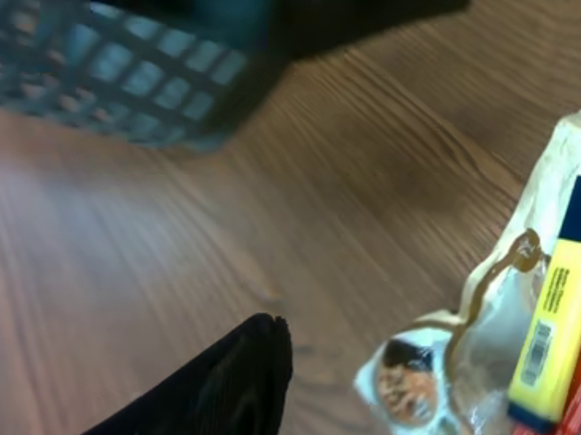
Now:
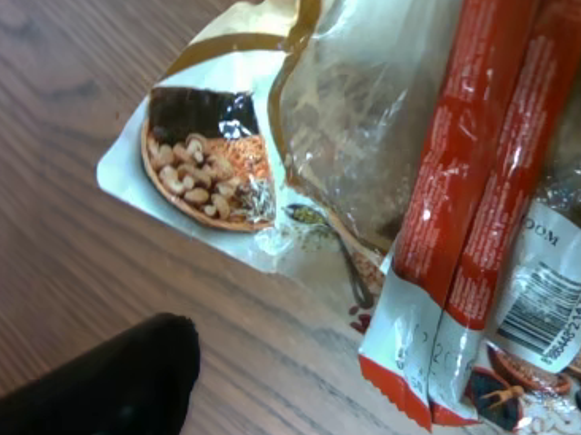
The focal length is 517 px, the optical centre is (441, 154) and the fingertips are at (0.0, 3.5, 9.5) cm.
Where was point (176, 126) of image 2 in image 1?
[393, 362]
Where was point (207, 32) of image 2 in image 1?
[421, 317]
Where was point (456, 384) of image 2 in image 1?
out of view
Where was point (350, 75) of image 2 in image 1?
[490, 357]
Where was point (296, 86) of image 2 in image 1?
[459, 353]
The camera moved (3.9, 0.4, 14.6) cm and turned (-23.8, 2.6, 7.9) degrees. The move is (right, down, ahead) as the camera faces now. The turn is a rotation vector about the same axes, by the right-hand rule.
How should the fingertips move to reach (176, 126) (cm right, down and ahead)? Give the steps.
In image 1: (393, 362)
Lens distortion: small
Without the rotation = (393, 362) rotated by (23.8, -2.6, -7.9) degrees = (386, 144)
Parallax in x = 386 - 176 = 210 px
Pixels from centre = 386 - 441 = -55 px
Depth = (focal length * move right - pixels from centre * move ahead) / parallax = (517 * 3.9 - (-55) * 14.6) / 210 = (2016.3 - (-803)) / 210 = 2819.3 / 210 = 13.4 cm
Right of the camera = (x - centre x) * depth / focal length = (176 - 441) * 13.4 / 517 = -6.9 cm
Down from the camera = (y - centre y) * depth / focal length = (126 - 154) * 13.4 / 517 = -0.7 cm
From the fingertips = (right, down, depth) - fingertips = (-6.9, -0.7, 13.4) - (0.0, 3.5, 9.5) = (-6.9, -4.2, 3.9) cm
Between the fingers? no
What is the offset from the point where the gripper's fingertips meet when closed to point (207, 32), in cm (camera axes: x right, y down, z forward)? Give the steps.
In image 1: (421, 317)
Lens distortion: small
Without the rotation = (421, 317) rotated by (23.8, -2.6, -7.9) degrees = (406, 100)
Parallax in x = 406 - 207 = 199 px
Pixels from centre = 406 - 441 = -35 px
Depth = (focal length * move right - pixels from centre * move ahead) / parallax = (517 * 3.9 - (-35) * 14.6) / 199 = (2016.3 - (-511)) / 199 = 2527.3 / 199 = 12.7 cm
Right of the camera = (x - centre x) * depth / focal length = (207 - 441) * 12.7 / 517 = -5.7 cm
Down from the camera = (y - centre y) * depth / focal length = (32 - 154) * 12.7 / 517 = -3.0 cm
From the fingertips = (right, down, depth) - fingertips = (-5.7, -3.0, 12.7) - (0.0, 3.5, 9.5) = (-5.7, -6.5, 3.2) cm
Between the fingers? no
